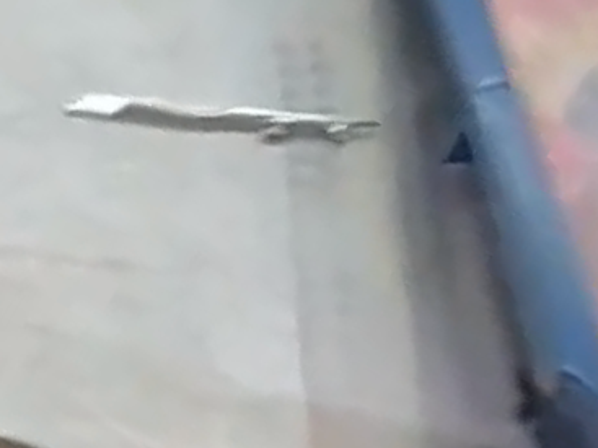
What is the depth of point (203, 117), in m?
0.41
